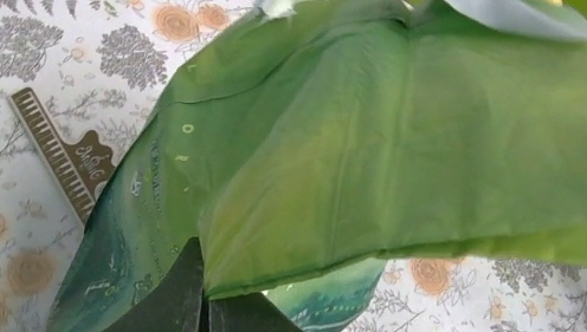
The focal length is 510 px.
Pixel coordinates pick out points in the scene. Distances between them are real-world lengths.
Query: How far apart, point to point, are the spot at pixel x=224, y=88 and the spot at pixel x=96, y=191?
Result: In the real scene, the spot at pixel x=224, y=88 and the spot at pixel x=96, y=191 are separated by 8.5 inches, point to point.
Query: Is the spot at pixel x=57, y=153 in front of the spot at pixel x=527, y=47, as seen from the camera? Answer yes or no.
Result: No
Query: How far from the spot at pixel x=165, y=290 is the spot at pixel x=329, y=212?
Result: The distance of the spot at pixel x=329, y=212 from the spot at pixel x=165, y=290 is about 1.4 inches.
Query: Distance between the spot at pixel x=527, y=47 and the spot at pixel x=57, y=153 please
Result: A string stretched from the spot at pixel x=527, y=47 to the spot at pixel x=57, y=153 would measure 12.2 inches.
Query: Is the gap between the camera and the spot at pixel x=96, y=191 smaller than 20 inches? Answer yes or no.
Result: Yes
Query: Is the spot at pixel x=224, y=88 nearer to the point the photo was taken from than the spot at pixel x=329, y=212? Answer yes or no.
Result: No
